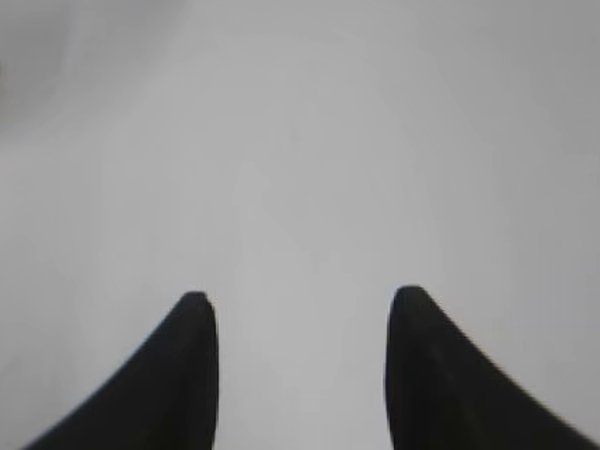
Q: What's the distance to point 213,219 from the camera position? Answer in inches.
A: 16.0in.
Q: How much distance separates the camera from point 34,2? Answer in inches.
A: 20.5in.
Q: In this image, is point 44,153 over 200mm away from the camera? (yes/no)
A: Yes.
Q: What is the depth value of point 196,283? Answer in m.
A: 0.381m.
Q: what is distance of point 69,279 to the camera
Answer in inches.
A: 15.5in.
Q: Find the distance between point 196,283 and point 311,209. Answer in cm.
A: 7.9cm.
